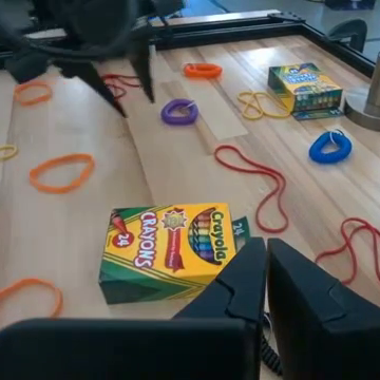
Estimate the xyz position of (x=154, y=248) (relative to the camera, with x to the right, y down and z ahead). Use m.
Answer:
(-0.025, 0.043, 0.257)

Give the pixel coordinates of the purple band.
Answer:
(180, 111)

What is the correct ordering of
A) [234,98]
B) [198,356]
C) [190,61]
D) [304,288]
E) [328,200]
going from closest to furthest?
[198,356]
[304,288]
[328,200]
[234,98]
[190,61]

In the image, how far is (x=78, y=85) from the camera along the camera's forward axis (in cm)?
53.9

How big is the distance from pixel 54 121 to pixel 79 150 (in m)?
0.08

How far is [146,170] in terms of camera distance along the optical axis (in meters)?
0.37

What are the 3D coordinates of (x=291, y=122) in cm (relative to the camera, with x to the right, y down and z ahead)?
(13.3, -8.7, 43.0)

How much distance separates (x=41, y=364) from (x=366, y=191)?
0.35 metres

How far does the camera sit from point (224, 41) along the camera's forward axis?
0.66 metres

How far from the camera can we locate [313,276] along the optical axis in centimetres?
7.3

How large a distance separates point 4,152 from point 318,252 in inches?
13.94

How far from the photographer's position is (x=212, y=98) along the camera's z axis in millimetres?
488

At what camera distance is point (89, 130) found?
439 millimetres

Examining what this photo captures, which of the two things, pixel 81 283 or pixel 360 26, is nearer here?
pixel 81 283

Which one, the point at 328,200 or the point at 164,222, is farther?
the point at 328,200

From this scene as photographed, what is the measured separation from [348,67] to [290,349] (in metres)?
0.59

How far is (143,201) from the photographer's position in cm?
33.7

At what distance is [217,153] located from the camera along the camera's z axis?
38.9 centimetres

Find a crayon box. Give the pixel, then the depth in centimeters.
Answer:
(175, 248), 25.6 centimeters
